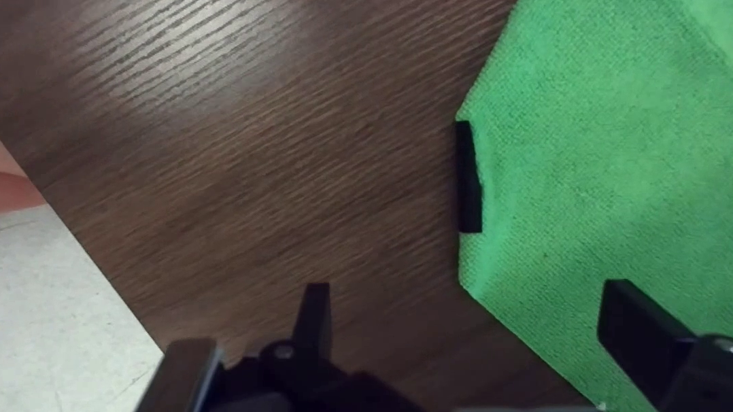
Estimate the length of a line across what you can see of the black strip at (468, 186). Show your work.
Physical size ≈ 5.2 cm
Endpoints: (467, 121), (470, 232)
Size in the image = √((470 − 467)² + (232 − 121)²) = 111 px
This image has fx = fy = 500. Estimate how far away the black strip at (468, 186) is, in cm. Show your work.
Depth = focal length × physical size / size in the image = 500 × 5.2 / 111 = 23.4 cm
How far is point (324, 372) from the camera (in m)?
0.106
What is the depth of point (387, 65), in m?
0.222
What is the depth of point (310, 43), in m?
0.218
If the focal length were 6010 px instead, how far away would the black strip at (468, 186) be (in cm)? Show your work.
Depth = focal length × physical size / size in the image = 6010 × 5.2 / 111 = 281.5 cm
